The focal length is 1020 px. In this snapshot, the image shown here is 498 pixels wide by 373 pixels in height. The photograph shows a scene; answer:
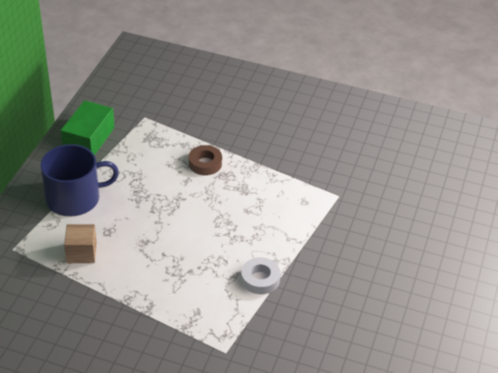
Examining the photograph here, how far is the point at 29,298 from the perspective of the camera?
1608mm

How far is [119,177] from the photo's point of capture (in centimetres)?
180.7

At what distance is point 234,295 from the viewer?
5.328 feet

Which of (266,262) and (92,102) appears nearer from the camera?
(266,262)

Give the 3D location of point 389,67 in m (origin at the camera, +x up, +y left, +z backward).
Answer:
(0.374, -0.442, -3.226)

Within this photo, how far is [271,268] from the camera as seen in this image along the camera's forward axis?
164.2cm

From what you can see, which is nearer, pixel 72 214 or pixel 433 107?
pixel 72 214

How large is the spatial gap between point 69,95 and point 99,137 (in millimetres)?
1279

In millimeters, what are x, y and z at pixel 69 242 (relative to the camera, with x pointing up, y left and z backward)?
(-90, 286, -1632)

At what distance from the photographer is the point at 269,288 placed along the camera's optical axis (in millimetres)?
1622

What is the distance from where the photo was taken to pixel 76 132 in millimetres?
1816

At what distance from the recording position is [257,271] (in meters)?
1.66

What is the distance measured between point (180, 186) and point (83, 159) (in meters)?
0.17

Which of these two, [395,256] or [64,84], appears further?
[64,84]

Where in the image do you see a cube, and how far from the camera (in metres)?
[80, 243], 1.631 metres

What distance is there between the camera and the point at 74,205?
1718 millimetres

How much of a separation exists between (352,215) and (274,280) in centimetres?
21.7

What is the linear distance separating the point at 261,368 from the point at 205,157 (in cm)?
46.8

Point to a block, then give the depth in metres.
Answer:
[89, 126], 1.829 metres
